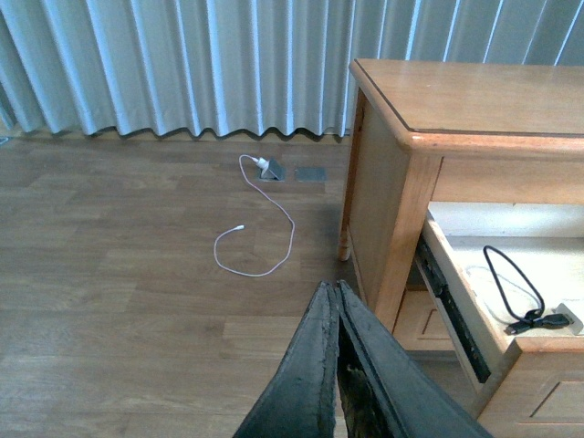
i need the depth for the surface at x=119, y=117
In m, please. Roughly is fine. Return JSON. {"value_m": 1.7}
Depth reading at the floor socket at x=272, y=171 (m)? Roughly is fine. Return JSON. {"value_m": 1.4}
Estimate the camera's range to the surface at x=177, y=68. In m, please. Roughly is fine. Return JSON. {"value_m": 1.5}
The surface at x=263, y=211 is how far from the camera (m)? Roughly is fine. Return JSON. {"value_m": 1.2}
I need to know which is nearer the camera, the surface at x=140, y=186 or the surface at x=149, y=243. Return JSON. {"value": "surface at x=149, y=243"}
